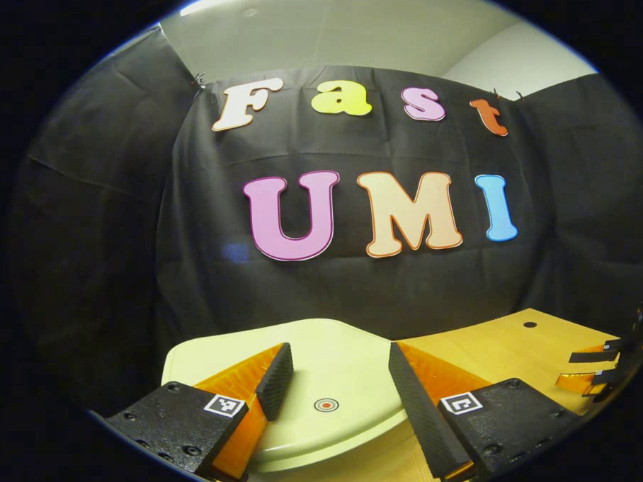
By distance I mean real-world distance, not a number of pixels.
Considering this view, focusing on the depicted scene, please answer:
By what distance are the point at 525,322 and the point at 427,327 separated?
0.426 meters

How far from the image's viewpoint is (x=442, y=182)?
0.658 m

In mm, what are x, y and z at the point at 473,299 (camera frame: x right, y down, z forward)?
(525, 227, 636)

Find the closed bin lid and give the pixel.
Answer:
(326, 371)

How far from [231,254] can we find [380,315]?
0.510 m

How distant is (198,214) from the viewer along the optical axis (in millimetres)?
674

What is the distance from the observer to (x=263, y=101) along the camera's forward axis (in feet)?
2.289

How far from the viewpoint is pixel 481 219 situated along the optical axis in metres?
0.644

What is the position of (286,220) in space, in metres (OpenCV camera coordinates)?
(-0.103, -0.068, 0.656)

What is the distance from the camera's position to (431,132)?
2.220ft

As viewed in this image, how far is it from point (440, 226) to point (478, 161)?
1.196 feet

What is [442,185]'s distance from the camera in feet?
2.156

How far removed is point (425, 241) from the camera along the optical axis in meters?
0.645

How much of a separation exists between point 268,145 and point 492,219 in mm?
831

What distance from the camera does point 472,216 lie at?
0.647m
